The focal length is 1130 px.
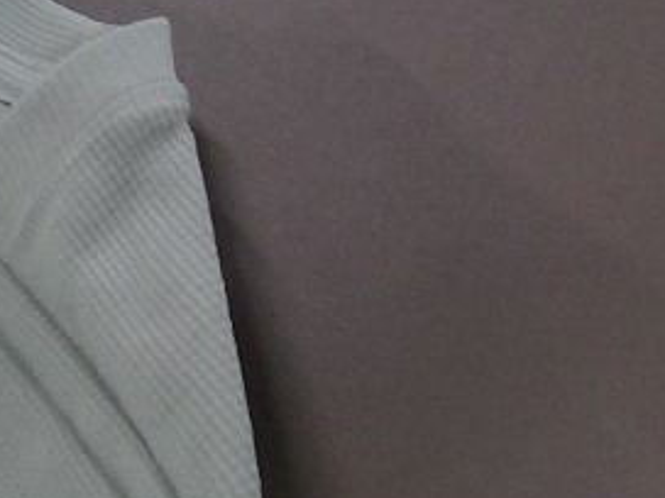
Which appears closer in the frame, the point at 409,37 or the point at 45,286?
the point at 45,286

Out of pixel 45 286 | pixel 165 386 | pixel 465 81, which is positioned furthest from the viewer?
pixel 465 81

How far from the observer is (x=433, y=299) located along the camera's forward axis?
0.24m

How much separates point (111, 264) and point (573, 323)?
0.10 metres

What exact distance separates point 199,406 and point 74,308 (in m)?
0.04

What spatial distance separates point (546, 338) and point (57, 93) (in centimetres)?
11.6

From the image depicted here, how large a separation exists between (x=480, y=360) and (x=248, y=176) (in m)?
0.06

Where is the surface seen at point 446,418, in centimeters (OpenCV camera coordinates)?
(2.3, 3.6, 24.1)

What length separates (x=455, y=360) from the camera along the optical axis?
0.797 feet

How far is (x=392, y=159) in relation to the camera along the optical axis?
0.821 feet

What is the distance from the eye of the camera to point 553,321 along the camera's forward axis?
24.4 cm

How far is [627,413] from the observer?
24.0cm

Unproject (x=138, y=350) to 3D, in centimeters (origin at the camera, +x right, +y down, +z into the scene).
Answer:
(-3.8, 2.0, 21.7)

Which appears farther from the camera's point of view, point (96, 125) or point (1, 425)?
point (96, 125)

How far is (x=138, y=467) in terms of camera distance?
0.20 m

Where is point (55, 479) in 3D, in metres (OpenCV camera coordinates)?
(-0.053, 0.044, 0.210)

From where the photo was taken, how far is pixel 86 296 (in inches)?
8.96

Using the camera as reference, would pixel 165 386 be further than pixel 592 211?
No

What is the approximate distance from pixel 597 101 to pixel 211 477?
0.385 ft

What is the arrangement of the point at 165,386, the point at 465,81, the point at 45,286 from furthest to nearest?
the point at 465,81 > the point at 45,286 > the point at 165,386

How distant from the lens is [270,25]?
25.5cm

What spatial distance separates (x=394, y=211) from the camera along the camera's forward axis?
24.8 centimetres
